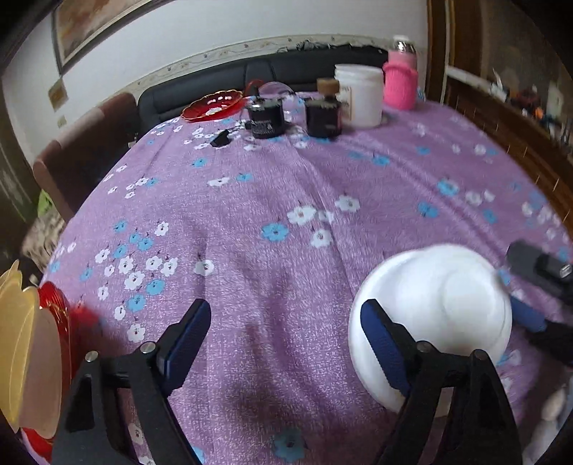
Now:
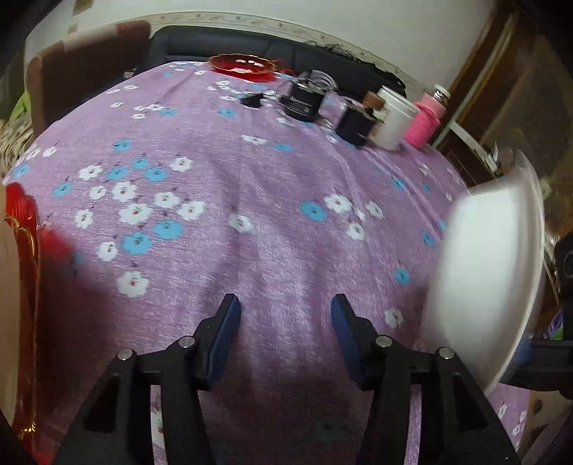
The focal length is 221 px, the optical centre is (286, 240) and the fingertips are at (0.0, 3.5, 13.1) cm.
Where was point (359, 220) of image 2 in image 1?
[324, 225]
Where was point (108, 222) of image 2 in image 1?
[118, 292]
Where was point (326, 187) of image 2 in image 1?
[288, 201]
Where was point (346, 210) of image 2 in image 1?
[309, 220]
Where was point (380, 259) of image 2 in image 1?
[357, 258]
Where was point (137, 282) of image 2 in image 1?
[138, 331]
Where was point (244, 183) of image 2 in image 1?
[210, 228]
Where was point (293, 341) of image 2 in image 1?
[254, 364]
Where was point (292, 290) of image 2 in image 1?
[251, 319]
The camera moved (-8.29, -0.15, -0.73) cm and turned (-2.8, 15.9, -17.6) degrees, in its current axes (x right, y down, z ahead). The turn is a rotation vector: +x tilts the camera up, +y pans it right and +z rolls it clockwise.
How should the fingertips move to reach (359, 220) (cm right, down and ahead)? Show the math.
Match in image 1: (324, 225)
Lens distortion: small
With the camera's turn undone = (324, 225) rotated by (2.8, -15.9, 17.6) degrees = (268, 217)
Shift in x = 268 - 359 = -91 px
Pixels from centre = 268 - 286 = -18 px
Depth = (focal length * move right - pixels from centre * move ahead) / shift = (221 * (-8.29) - (-18) * (-0.73)) / (-91) = (-1832.09 - 13.14) / (-91) = -1845.23 / (-91) = 20.3 cm
Right of the camera ~ 7.0 cm
Down from the camera ~ -2.0 cm
Offset = (right, down, depth) - fingertips = (7.0, -2.0, 20.3) - (0.0, 3.5, 13.1) = (7.0, -5.5, 7.2) cm
Would closing now pinch that exact spot? no
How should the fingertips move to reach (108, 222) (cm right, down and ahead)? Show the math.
Match in image 1: (118, 292)
Lens distortion: too large to triangulate
Estimated depth ~ 12.3 cm
Right of the camera ~ -13.1 cm
Down from the camera ~ -1.4 cm
Offset = (right, down, depth) - fingertips = (-13.1, -1.4, 12.3) - (0.0, 3.5, 13.1) = (-13.1, -4.9, -0.8) cm
Would closing now pinch that exact spot? no
